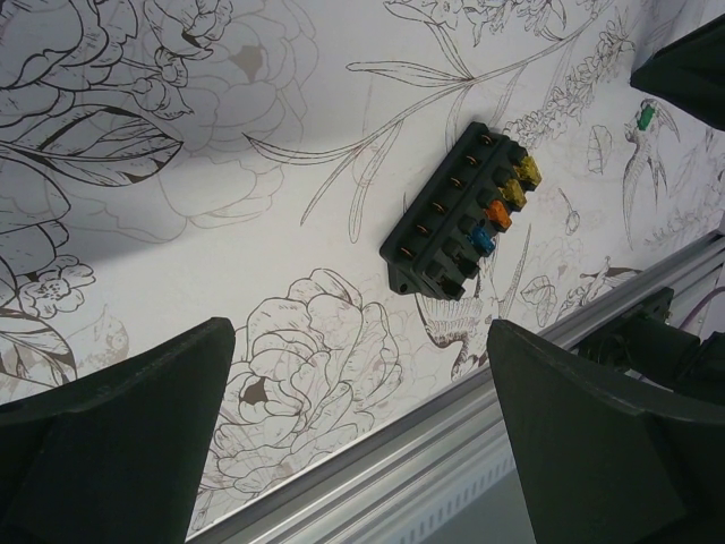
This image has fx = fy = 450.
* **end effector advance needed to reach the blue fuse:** 8.4 cm
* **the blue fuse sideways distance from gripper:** Right by 6.9 cm
